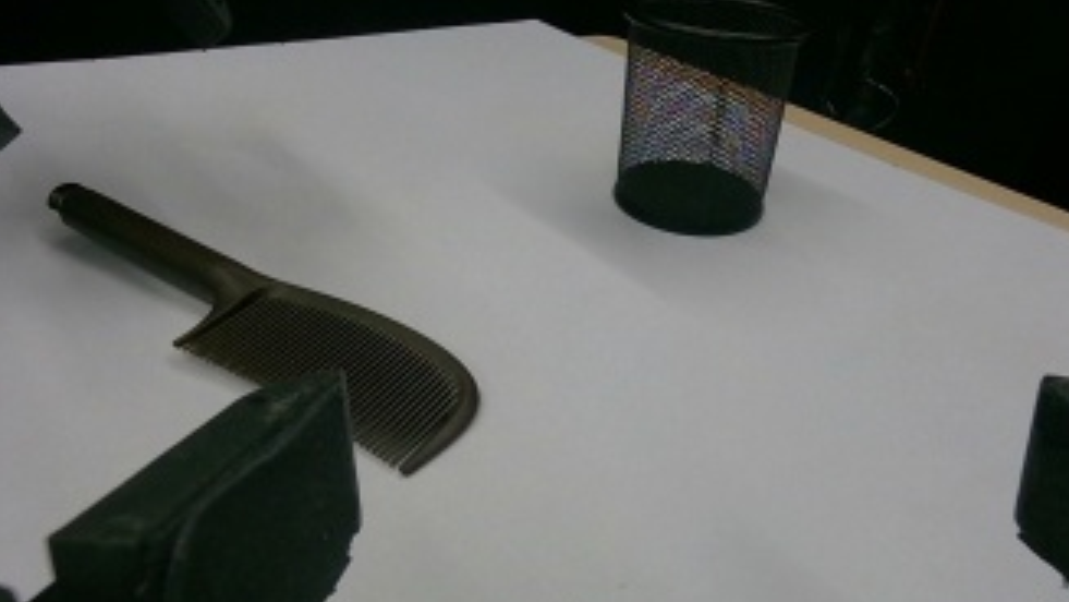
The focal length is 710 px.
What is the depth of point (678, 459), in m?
0.236
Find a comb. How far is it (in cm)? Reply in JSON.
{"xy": [279, 332], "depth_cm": 25.9}
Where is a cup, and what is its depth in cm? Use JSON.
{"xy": [711, 40], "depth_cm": 30.7}
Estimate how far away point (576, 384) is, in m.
0.262
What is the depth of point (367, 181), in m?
0.380
